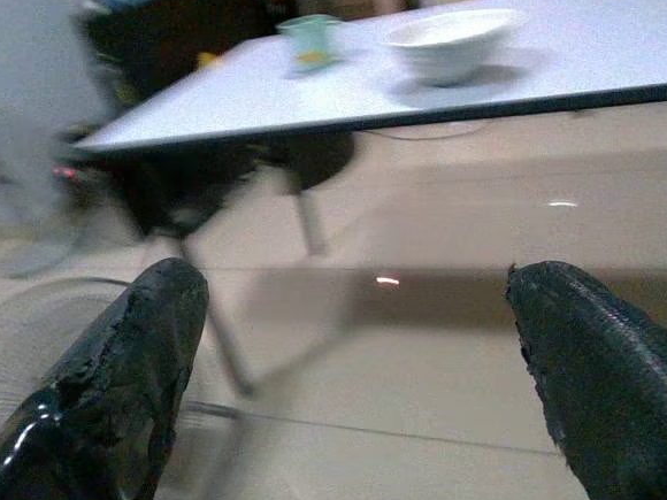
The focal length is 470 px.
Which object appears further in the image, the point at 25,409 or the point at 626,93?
the point at 626,93

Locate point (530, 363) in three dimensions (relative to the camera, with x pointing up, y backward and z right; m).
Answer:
(-0.023, -0.097, 0.040)

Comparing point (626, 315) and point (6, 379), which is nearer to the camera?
point (626, 315)

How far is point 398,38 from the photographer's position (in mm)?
586

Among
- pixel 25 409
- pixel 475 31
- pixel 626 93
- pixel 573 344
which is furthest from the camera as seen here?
pixel 475 31

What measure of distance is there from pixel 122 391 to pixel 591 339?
7.0cm

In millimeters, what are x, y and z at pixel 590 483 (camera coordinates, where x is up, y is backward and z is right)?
(-37, -76, 41)

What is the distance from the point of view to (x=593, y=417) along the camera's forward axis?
2.88 inches

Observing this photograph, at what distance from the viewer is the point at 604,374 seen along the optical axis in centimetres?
7.1

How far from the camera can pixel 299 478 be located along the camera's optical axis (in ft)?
2.916

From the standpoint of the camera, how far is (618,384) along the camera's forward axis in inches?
2.69

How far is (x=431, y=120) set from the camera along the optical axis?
1.649 feet

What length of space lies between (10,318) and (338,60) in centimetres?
66.4

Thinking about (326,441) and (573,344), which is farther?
(326,441)

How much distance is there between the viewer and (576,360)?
7.7 cm

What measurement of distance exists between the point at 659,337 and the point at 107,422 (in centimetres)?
7.8

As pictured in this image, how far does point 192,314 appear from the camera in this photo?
0.087 m

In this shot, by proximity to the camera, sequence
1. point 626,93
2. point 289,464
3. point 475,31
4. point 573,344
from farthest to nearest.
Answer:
point 289,464
point 475,31
point 626,93
point 573,344

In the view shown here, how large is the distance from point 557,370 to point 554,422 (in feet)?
0.033

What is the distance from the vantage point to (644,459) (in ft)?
0.207

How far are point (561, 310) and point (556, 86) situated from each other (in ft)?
1.594

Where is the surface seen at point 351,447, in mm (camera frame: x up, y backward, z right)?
(-383, -912, 34)

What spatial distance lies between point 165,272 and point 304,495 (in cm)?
89.6
